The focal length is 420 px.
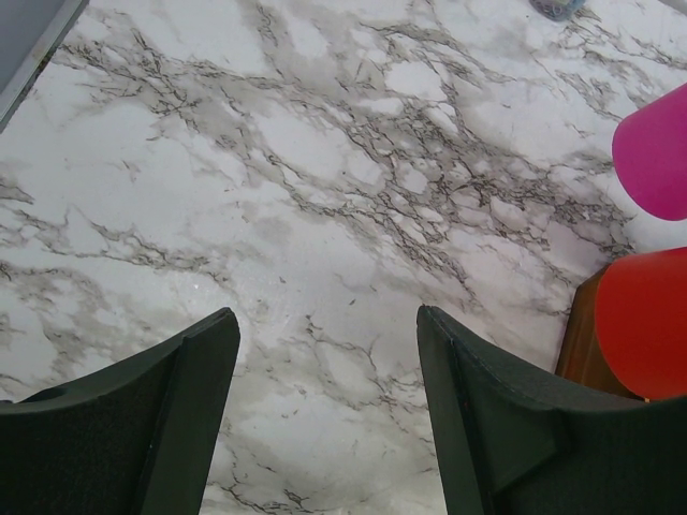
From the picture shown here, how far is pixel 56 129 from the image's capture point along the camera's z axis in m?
0.299

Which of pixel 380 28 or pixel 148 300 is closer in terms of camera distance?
pixel 148 300

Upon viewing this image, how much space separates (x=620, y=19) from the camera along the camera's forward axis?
1.509 ft

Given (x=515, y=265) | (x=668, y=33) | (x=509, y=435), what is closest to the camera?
(x=509, y=435)

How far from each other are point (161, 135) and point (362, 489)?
0.297 metres

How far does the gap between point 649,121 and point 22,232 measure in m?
0.400

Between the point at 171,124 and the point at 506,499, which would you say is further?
the point at 171,124

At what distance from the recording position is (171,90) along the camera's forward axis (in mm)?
324

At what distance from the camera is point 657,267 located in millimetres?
213

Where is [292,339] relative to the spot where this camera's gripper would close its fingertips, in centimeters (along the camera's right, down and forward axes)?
(-3.3, 3.7, 15.6)

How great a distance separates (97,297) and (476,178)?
1.023 feet

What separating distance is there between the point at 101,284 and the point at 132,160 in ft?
0.306

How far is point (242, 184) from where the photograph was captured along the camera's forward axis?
321 mm

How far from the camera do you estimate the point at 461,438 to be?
0.096 meters

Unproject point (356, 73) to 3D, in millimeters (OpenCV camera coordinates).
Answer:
(8, -165, 365)

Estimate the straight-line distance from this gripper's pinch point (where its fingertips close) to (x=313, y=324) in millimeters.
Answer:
165

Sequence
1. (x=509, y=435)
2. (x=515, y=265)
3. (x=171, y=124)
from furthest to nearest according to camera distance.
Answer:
(x=515, y=265) > (x=171, y=124) > (x=509, y=435)

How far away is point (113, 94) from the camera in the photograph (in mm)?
313

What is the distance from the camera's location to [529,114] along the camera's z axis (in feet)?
1.314

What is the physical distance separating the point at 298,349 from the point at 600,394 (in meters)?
0.247

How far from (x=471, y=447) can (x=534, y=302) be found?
30.0 cm

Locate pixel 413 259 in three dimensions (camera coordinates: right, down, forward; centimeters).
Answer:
(5.4, -0.3, 34.0)

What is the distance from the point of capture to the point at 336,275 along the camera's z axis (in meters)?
0.323

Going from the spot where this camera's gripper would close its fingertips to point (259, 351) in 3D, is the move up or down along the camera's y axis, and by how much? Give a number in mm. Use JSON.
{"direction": "down", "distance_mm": 44}

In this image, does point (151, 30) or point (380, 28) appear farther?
point (380, 28)

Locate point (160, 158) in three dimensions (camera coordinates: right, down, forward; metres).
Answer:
(-0.139, -0.078, 0.311)

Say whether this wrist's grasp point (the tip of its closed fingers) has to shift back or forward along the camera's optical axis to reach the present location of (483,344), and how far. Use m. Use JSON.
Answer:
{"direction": "back", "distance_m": 0.045}
